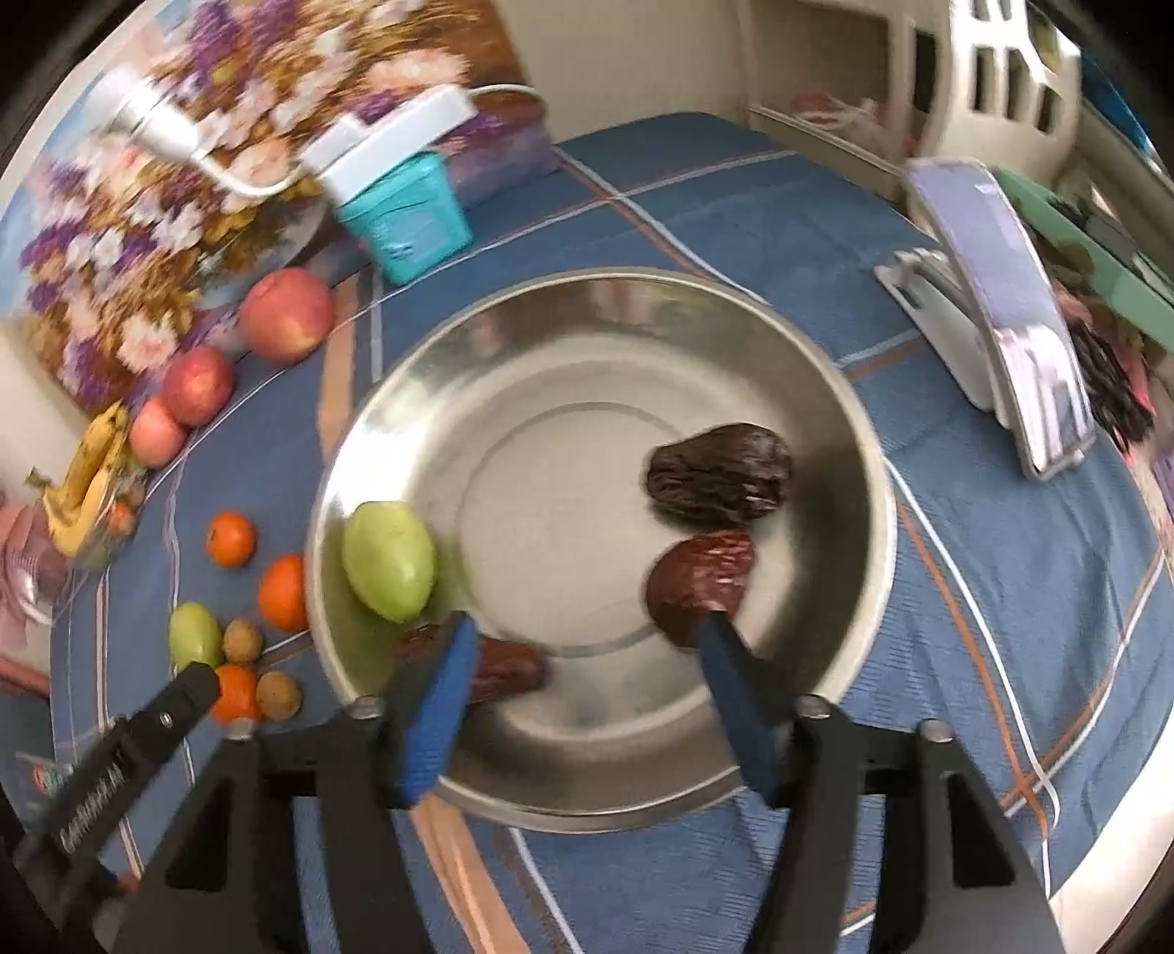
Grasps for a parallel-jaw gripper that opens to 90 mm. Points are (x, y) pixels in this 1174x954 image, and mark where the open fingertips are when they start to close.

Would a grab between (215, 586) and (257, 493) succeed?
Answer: Yes

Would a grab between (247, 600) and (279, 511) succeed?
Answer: No

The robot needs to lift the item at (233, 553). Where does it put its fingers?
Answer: [[224, 586], [253, 503]]

